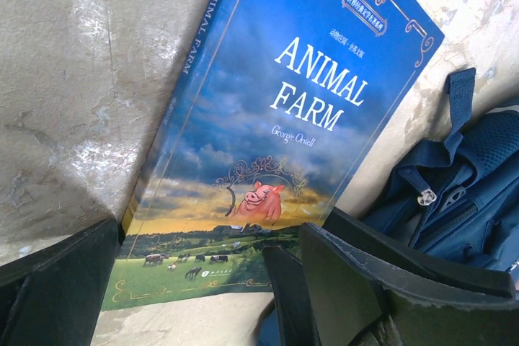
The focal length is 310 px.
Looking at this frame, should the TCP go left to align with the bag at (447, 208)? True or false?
False
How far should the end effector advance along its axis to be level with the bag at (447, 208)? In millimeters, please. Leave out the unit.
85
